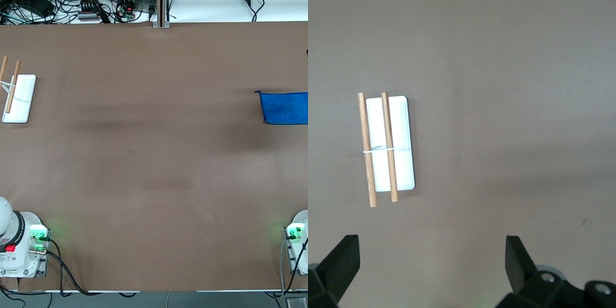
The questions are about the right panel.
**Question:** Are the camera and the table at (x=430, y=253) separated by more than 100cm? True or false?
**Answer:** False

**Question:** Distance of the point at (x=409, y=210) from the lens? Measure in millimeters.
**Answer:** 657mm

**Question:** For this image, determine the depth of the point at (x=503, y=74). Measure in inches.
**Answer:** 25.0in

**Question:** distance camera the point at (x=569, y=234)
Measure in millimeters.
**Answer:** 685mm

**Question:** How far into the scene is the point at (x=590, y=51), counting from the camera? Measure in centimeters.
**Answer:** 64.1cm

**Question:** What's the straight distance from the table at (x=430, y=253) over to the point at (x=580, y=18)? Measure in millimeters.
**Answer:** 718mm

